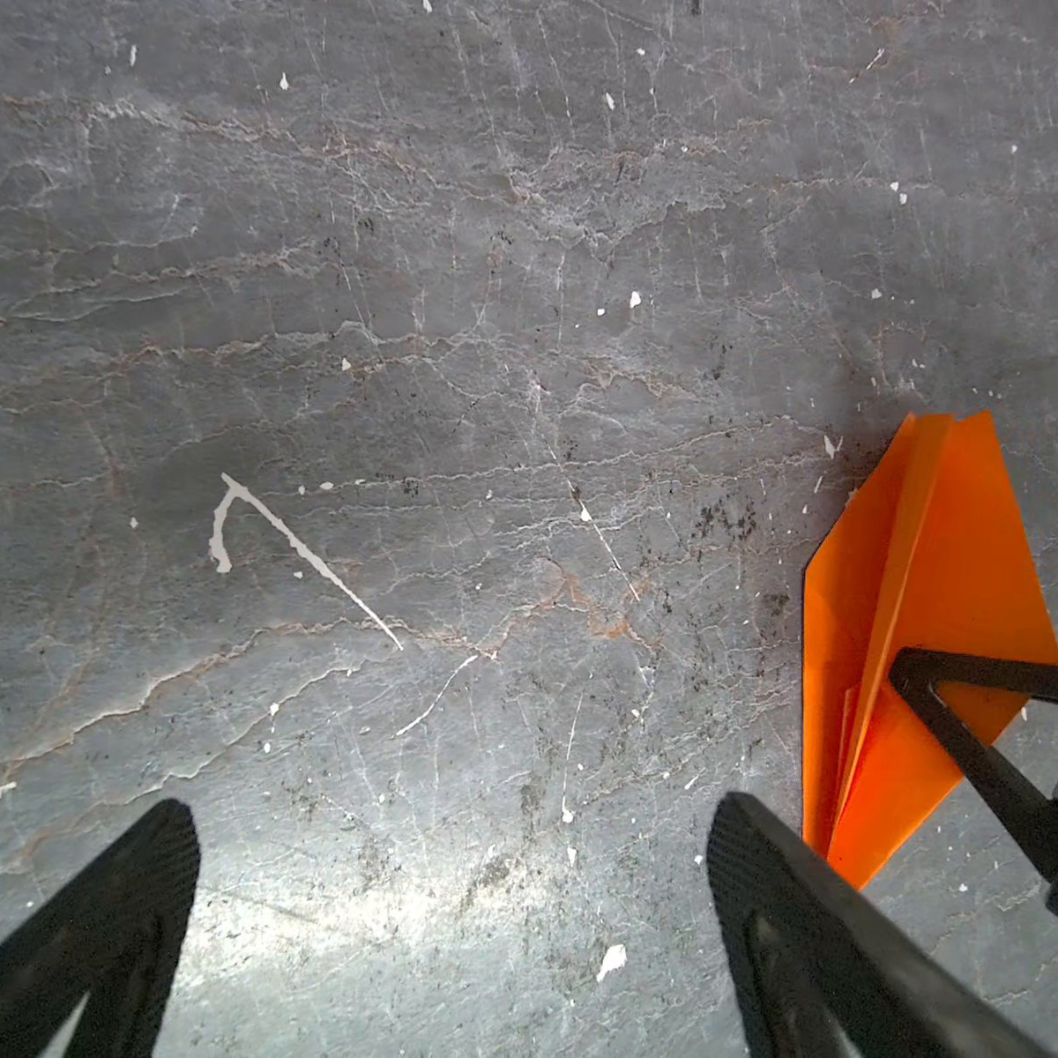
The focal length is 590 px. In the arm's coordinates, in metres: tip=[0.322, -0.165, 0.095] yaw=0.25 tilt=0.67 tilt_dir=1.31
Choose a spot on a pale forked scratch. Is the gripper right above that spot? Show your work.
Pale forked scratch: at (236, 490)
Going straight down, the gripper lands at: (344, 722)
Offset right in the image ≈ -0.032 m
Offset up in the image ≈ 0.062 m
Image right, in the arm's axes = (cos(yaw), sin(yaw)) = (cos(0.25), sin(0.25)) = (0.969, 0.247)
Image up, in the arm's axes = (-sin(yaw), cos(yaw)) = (-0.247, 0.969)
Move = offset right · image right + offset up · image up = -0.032 · (0.969, 0.247) + 0.062 · (-0.247, 0.969) = (-0.046, 0.052) m
Target = tip + move = (0.322, -0.165) + (-0.046, 0.052) = (0.276, -0.113) m
Length of the move = √((-0.046)² + 0.052²) = 0.069 m
Lined up (within 0.02 m)? 0.069 ≥ 0.02, so no
